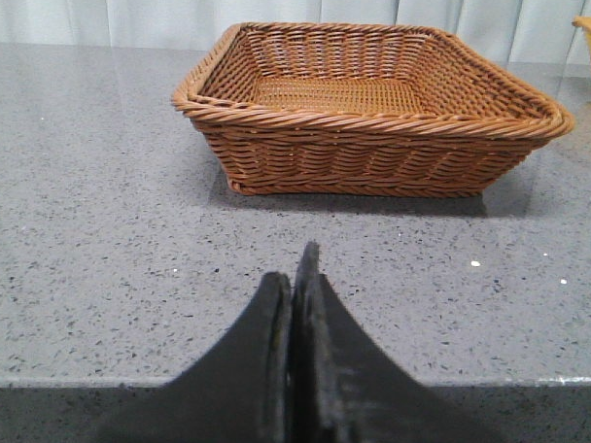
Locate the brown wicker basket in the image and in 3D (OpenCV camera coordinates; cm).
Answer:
[366,123], at (4.0, -5.4, 26.3)

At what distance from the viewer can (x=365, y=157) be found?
0.289m

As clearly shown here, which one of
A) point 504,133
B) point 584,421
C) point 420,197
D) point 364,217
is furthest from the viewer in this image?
point 420,197

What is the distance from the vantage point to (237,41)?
1.638 feet

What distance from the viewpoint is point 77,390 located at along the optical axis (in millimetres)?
188

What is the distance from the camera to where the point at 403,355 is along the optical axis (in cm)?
20.5

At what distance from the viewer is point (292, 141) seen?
0.907 feet

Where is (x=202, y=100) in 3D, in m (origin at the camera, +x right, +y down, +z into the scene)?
(-0.053, -0.069, 0.271)

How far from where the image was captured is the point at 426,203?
323mm

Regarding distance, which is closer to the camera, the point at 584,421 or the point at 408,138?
the point at 584,421

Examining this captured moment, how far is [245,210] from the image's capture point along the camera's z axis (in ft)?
1.007

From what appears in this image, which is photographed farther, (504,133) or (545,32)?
(545,32)

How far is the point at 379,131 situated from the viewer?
265mm

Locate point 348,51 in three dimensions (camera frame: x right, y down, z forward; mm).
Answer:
(62, -199, 557)

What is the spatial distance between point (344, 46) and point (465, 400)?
0.454 m

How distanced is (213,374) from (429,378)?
150 mm

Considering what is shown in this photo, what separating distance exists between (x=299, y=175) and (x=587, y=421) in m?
0.193

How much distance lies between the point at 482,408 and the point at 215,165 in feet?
0.810
